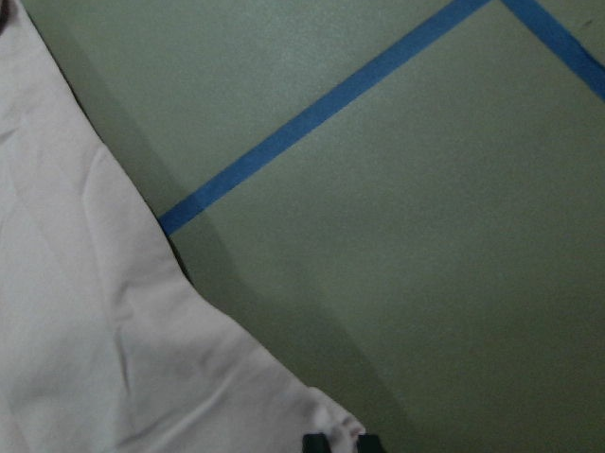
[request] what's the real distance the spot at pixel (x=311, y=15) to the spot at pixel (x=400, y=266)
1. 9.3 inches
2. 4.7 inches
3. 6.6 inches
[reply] 2. 4.7 inches
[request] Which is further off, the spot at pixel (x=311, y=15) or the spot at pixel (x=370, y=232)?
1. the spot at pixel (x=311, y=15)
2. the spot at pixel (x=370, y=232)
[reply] 1. the spot at pixel (x=311, y=15)
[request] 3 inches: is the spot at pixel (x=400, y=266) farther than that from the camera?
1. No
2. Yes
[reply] 2. Yes
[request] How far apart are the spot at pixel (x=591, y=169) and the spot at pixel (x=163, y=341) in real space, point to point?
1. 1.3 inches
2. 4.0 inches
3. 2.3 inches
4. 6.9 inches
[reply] 4. 6.9 inches
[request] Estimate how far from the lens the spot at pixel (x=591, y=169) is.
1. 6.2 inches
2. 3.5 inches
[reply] 1. 6.2 inches
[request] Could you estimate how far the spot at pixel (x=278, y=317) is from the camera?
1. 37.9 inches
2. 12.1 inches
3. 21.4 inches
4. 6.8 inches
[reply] 4. 6.8 inches
